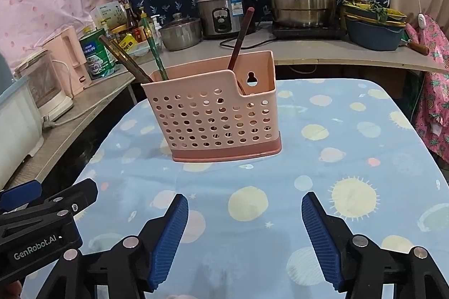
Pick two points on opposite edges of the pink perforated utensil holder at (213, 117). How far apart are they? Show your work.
Actual size ≈ 15.9 cm
Opposite edges: (205, 60), (222, 160)
Apparent size = √((222 − 205)² + (160 − 60)²) = 101 px
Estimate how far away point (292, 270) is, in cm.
20.2
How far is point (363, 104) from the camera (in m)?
0.417
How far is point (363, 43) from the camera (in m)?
0.628
